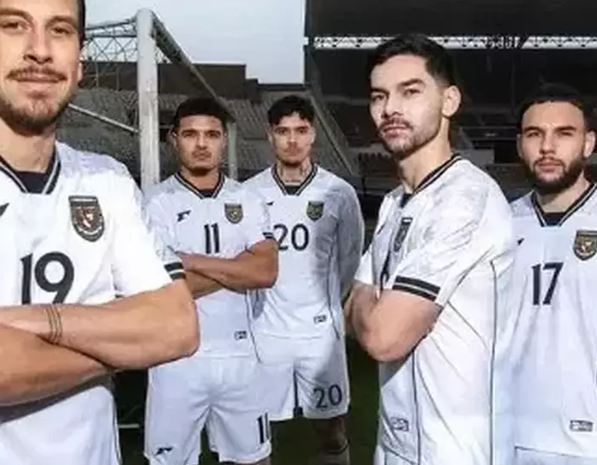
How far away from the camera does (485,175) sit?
246cm

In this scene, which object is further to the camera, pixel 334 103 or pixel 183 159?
pixel 334 103

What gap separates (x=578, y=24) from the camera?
2299 cm

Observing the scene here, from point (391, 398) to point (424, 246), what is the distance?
17.2 inches

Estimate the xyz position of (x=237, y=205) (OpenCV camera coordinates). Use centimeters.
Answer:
(-29, -13, 450)

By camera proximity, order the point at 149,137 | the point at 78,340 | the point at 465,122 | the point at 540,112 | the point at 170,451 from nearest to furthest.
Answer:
the point at 78,340
the point at 540,112
the point at 170,451
the point at 149,137
the point at 465,122

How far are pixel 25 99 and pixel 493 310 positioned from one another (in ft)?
4.13

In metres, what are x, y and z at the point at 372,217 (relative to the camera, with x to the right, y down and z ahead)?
(1.13, -0.22, 14.63)

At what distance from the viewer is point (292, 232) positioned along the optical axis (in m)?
5.16

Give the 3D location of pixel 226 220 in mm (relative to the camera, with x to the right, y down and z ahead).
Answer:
(-339, -56, 4463)

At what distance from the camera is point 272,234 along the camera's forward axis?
15.2 feet

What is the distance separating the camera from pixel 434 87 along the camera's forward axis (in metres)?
2.44

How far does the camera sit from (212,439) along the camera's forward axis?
440cm

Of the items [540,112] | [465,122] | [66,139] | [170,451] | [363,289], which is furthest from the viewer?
[465,122]

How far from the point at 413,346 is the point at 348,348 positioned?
29.8 feet

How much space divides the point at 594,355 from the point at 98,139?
465 inches

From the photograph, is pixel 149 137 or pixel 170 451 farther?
pixel 149 137

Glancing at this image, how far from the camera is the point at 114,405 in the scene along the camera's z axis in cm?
192

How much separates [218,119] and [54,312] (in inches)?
111

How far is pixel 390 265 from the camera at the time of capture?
96.6 inches

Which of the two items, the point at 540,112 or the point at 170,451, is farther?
the point at 170,451

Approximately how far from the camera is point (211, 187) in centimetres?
452

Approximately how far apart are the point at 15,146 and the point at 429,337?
3.67 ft
